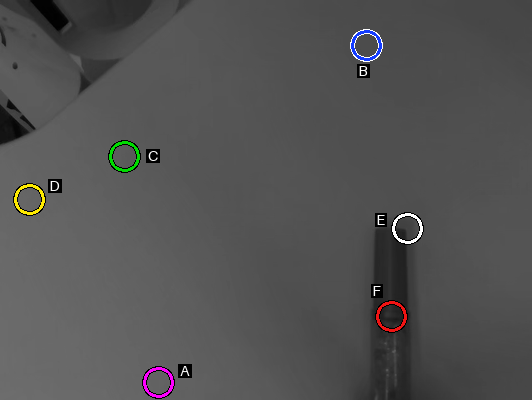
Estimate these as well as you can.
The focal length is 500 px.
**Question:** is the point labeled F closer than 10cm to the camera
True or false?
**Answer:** false

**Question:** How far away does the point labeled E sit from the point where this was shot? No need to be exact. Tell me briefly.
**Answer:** Approximately 19cm.

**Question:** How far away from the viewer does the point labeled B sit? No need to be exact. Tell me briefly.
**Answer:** Close to 20cm.

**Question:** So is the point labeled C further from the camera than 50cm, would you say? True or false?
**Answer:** false

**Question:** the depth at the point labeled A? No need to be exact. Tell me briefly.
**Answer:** Depth: 19cm.

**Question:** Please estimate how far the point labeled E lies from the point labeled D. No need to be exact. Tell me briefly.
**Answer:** About 15cm, straight-line.

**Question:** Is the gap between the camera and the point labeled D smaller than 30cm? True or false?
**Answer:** true

